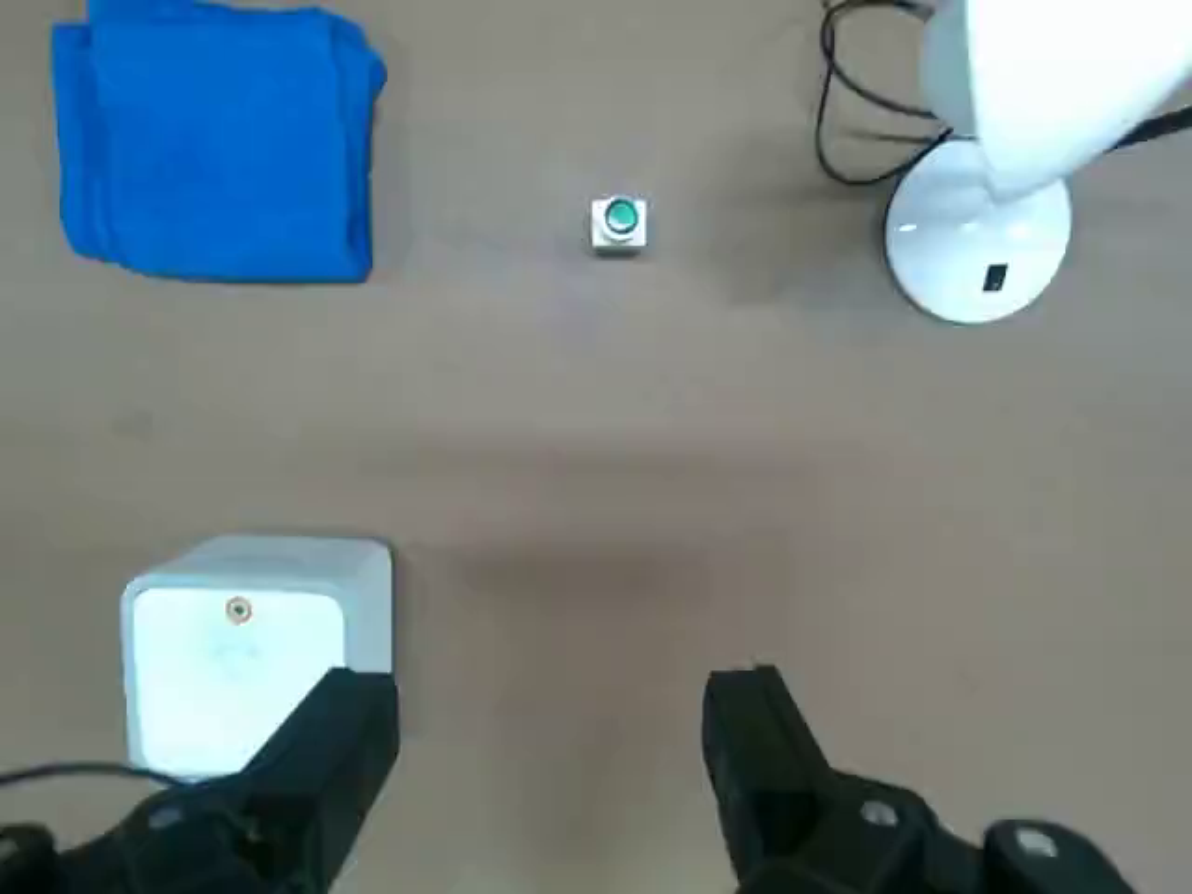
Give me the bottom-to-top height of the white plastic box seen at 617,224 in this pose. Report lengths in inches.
About 3.0 inches
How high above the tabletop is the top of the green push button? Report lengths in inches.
About 2.9 inches
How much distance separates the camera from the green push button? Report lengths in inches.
About 18.5 inches
